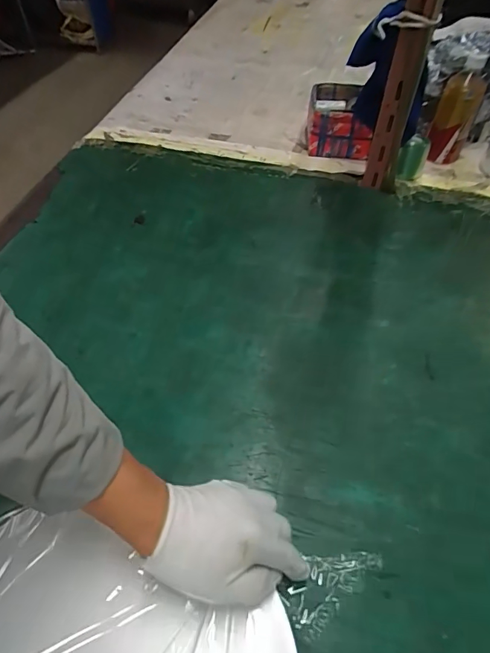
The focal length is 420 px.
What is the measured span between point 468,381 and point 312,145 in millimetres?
497

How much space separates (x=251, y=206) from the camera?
2.347 feet

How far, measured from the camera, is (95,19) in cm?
225.1

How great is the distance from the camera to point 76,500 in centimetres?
29.6

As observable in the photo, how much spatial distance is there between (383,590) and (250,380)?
9.99 inches

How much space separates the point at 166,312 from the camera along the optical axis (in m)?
0.59

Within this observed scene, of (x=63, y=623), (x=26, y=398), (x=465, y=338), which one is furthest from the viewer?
(x=465, y=338)

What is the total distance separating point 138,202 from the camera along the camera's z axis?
28.97 inches

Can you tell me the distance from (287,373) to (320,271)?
18.2cm

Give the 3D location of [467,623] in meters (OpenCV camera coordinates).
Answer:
(0.196, 0.261, 0.366)

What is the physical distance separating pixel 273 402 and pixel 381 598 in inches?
8.60

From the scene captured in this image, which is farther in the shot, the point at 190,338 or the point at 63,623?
the point at 190,338

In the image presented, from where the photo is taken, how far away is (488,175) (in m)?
0.71

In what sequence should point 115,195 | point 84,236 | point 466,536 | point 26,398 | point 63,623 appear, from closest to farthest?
point 26,398
point 63,623
point 466,536
point 84,236
point 115,195

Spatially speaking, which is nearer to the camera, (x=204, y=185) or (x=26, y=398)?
(x=26, y=398)

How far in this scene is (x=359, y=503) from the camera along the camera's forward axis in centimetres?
42.7

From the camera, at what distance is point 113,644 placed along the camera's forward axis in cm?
35.6

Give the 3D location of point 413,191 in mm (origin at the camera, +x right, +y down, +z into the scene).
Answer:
(289, -232, 712)

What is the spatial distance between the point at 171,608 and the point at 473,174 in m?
0.77

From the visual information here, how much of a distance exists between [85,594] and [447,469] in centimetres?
37.7

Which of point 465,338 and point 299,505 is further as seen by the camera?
point 465,338

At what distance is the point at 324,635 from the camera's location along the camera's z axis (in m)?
0.36

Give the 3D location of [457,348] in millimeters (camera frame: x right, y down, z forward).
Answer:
(274, 28, 537)
